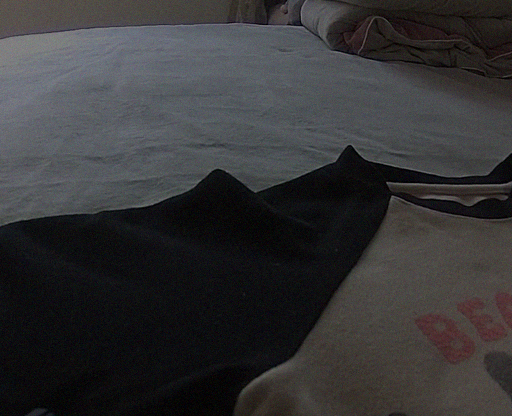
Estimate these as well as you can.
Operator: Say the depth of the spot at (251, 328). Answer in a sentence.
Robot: The distance between the lens and the spot at (251, 328) is 17.2 cm.
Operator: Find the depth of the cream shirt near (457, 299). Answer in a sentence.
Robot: The range from the camera to the cream shirt near (457, 299) is 20.6 cm.
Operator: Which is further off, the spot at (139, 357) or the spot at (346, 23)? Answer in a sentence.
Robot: When the spot at (139, 357) and the spot at (346, 23) are compared by camera distance, the farther is the spot at (346, 23).
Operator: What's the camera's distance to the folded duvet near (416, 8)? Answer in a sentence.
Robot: Seen from the camera, the folded duvet near (416, 8) lies at a depth of 90.2 cm.
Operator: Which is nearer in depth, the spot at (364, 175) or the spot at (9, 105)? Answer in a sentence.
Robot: Weighing the spot at (364, 175) against the spot at (9, 105) for camera distance, the nearer is the spot at (364, 175).
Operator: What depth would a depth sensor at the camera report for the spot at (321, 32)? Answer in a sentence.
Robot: From the lens, the spot at (321, 32) is about 101.1 cm away.
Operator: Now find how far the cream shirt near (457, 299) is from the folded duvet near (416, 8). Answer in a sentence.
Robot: The direct distance between the folded duvet near (416, 8) and the cream shirt near (457, 299) works out to 86.0 cm.
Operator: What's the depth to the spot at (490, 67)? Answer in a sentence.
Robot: The image puts the spot at (490, 67) at a depth of 93.9 cm.
